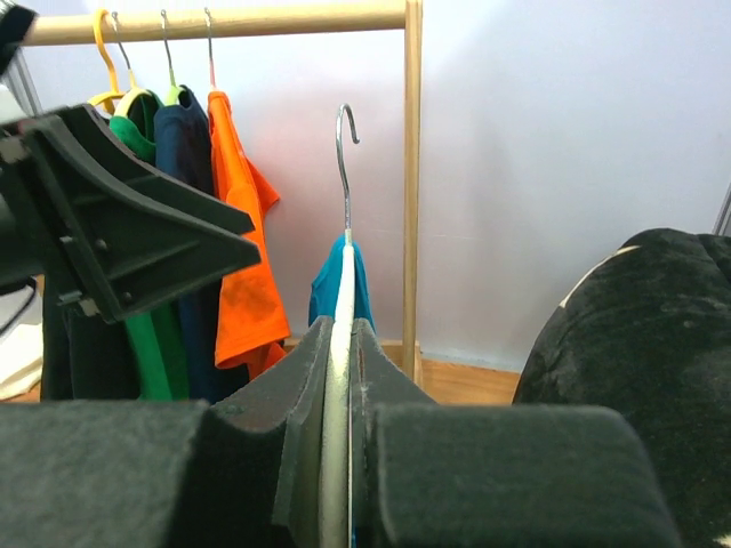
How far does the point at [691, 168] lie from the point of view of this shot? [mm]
About 598 millimetres.

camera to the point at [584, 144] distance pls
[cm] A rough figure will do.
Estimated at 62 centimetres.

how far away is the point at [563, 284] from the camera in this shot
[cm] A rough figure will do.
Close to 73 centimetres.

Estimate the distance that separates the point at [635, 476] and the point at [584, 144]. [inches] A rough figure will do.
My estimate is 27 inches.

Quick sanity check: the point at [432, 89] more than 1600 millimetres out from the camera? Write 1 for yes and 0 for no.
0

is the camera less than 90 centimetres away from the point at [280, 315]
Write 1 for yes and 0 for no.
1

